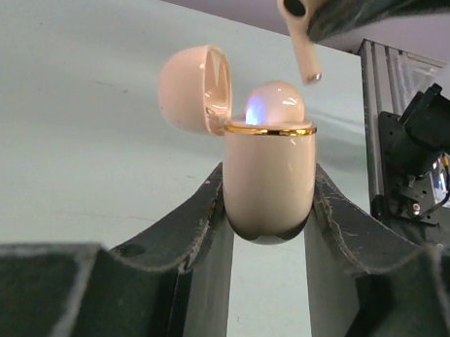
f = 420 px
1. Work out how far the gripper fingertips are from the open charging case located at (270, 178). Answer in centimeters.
5.8 centimeters
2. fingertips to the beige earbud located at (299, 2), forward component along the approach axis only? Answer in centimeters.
1.8 centimeters
